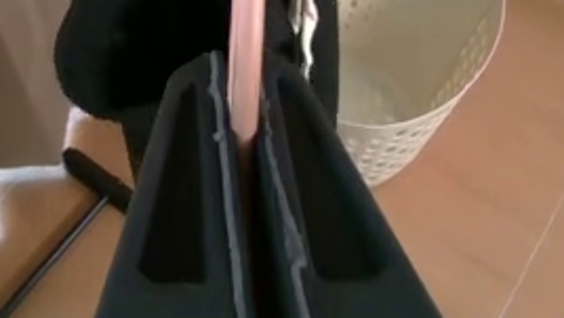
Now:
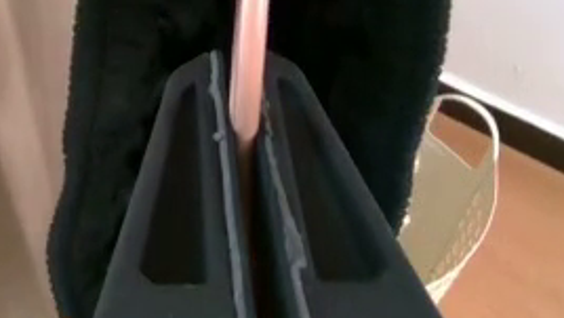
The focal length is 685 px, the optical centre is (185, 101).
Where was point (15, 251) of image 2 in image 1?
[11, 92]
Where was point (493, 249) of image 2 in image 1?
[493, 76]
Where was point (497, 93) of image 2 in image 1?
out of view
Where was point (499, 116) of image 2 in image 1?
out of view
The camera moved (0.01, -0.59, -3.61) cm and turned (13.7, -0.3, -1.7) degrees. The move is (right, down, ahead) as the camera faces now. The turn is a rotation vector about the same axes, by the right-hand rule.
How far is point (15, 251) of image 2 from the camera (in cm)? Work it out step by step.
Same point in image 1: (11, 92)
Lens distortion: small
With the camera's turn undone = (11, 92) rotated by (-13.7, 0.3, 1.7) degrees = (8, 253)
Shift in x = 8 - 15 = -7 px, too small to triangulate
Estimated depth: about 101.7 cm
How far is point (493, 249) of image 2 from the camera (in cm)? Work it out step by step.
Same point in image 1: (493, 76)
Lens distortion: small
With the camera's turn undone = (493, 76) rotated by (-13.7, 0.3, 1.7) degrees = (502, 251)
Shift in x = 502 - 493 = 9 px, too small to triangulate
Estimated depth: about 140.4 cm
